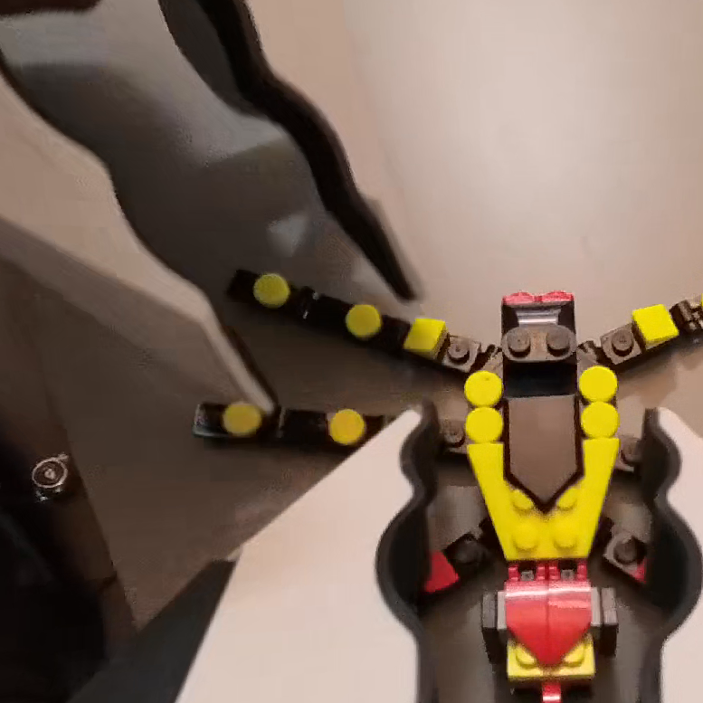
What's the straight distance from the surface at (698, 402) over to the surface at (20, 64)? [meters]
My estimate is 0.207 meters.
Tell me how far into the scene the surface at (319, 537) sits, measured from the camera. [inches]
I'd say 3.9 inches.
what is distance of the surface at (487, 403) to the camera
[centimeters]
I'd say 14.7 centimeters.
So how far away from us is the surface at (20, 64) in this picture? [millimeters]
It's about 249 millimeters away.
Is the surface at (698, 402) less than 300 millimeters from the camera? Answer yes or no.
Yes
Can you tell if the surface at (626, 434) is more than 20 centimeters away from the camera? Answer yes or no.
No
